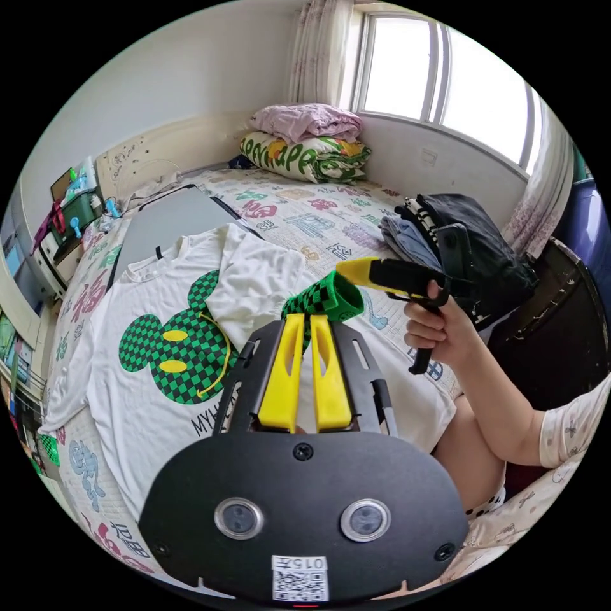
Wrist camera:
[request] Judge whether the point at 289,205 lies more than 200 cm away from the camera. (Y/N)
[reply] N
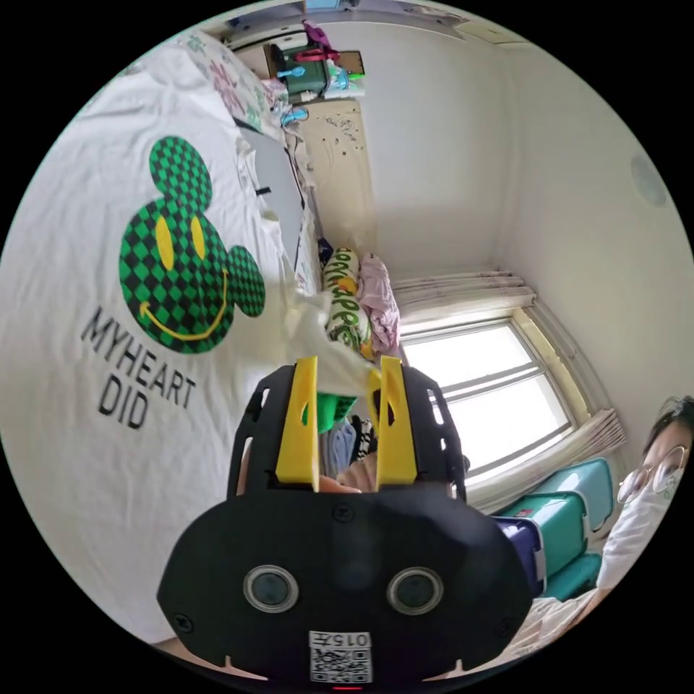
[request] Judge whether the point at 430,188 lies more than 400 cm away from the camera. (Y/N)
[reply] N
